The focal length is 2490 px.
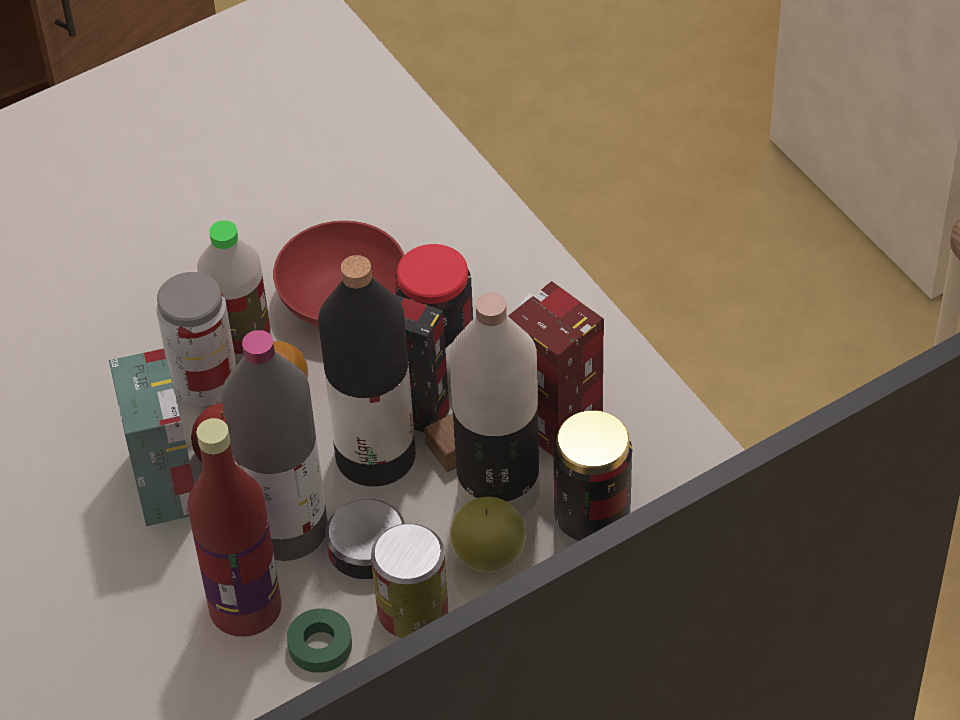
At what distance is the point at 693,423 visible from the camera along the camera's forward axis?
2728 millimetres

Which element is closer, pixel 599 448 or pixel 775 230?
pixel 599 448

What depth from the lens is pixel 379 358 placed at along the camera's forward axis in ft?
8.28

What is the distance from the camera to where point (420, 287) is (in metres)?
2.72

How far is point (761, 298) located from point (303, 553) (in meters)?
1.48

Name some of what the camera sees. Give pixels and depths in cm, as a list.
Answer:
- box (563, 357): 257.1 cm
- jar (195, 337): 266.4 cm

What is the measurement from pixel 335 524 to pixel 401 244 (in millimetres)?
428

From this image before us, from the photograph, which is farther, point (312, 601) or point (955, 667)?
point (955, 667)

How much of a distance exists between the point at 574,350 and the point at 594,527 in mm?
188

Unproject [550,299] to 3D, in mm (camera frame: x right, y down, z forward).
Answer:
(74, -63, 2607)

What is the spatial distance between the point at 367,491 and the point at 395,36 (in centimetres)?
179.3

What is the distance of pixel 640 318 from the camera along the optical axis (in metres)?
3.91

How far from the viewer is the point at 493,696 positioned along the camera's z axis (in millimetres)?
2094

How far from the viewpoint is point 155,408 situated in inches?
100.59

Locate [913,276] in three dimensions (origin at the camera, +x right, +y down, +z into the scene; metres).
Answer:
(0.685, -0.132, 3.931)

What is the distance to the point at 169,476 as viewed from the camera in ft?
8.55

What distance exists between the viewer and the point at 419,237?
2912 millimetres

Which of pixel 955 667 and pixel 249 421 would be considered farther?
pixel 955 667
